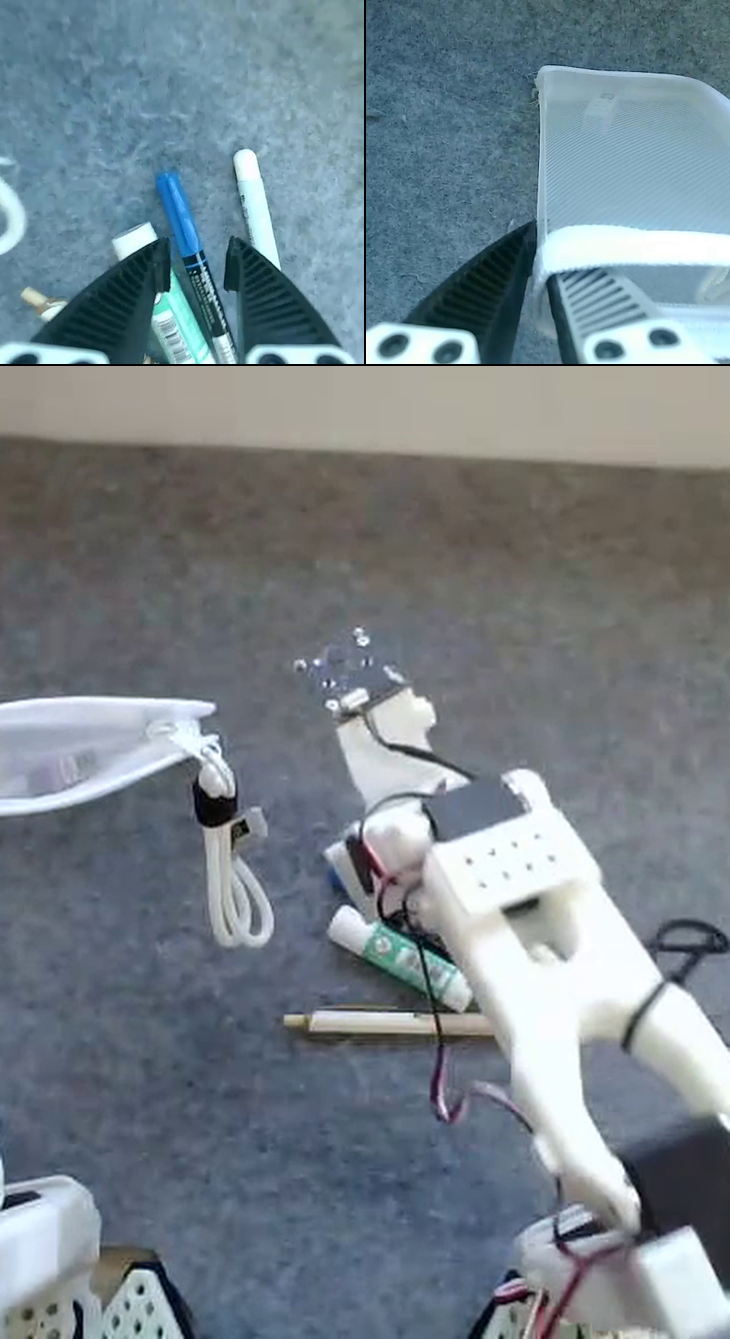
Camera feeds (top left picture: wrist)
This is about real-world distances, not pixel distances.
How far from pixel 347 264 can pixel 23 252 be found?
0.535ft

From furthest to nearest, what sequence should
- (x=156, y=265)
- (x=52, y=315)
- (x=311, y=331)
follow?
1. (x=52, y=315)
2. (x=156, y=265)
3. (x=311, y=331)

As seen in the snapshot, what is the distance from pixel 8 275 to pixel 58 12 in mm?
130

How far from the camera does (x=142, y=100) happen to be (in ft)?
0.558

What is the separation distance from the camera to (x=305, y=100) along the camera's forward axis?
0.562ft

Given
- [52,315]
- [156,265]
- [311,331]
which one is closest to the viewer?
[311,331]

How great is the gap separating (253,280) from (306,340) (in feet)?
0.079

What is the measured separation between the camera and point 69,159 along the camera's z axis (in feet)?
0.558

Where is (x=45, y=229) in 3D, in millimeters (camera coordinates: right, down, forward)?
(-67, 23, 171)

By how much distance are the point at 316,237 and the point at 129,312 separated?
0.117 meters

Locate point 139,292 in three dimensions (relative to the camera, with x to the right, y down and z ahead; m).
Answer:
(-0.012, 0.032, 0.099)

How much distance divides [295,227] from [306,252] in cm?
1.4

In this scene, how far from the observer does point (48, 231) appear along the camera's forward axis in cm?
17.1

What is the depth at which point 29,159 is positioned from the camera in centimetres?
17.0

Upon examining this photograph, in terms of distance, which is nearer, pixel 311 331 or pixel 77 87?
pixel 311 331

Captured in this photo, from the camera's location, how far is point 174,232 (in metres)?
0.171

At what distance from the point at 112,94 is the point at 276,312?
0.127 meters

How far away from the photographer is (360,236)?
17.3 centimetres

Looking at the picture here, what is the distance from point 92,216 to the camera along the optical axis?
0.171m

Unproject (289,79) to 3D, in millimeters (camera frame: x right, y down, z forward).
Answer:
(54, -52, 171)

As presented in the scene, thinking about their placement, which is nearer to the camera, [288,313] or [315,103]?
[288,313]

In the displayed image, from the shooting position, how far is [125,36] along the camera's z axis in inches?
6.70
